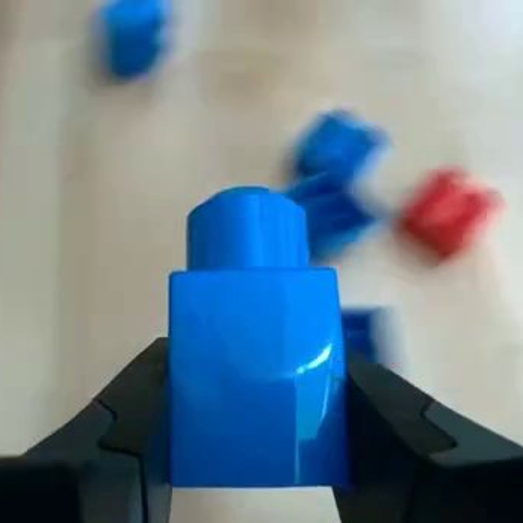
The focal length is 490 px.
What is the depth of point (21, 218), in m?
0.22
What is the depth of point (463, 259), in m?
0.23
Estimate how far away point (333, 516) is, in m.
0.17
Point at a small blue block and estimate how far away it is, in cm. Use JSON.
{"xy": [256, 380], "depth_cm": 8.3}
